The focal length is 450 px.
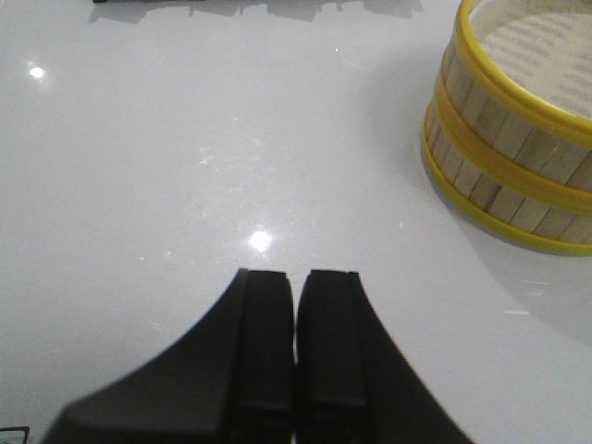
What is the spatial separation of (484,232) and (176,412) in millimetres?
352

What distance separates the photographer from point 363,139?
437 mm

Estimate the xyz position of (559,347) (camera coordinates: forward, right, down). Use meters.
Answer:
(0.317, 0.182, 0.101)

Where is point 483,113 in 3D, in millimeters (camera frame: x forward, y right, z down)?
(318, 130, -61)

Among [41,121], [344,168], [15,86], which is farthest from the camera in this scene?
[15,86]

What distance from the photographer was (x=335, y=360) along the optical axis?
82mm

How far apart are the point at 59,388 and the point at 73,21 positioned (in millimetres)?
441

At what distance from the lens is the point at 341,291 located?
105 millimetres

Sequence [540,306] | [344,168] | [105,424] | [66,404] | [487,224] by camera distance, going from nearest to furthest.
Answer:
[105,424] < [66,404] < [540,306] < [487,224] < [344,168]

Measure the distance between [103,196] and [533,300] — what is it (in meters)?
0.358

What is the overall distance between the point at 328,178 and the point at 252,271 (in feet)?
0.986

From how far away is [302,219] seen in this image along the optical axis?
0.383m

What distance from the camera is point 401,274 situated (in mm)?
352

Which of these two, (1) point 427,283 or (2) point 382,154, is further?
(2) point 382,154

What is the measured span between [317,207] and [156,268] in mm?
140

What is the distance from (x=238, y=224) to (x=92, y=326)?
13.2 cm

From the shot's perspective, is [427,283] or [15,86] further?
[15,86]

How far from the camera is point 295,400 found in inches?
2.96

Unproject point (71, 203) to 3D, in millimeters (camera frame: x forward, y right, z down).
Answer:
(395, -195, 2)

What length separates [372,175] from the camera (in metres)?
0.410

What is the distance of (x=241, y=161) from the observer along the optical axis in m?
0.422

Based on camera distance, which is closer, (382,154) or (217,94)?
(382,154)

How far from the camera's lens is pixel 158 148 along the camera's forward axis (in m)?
0.432
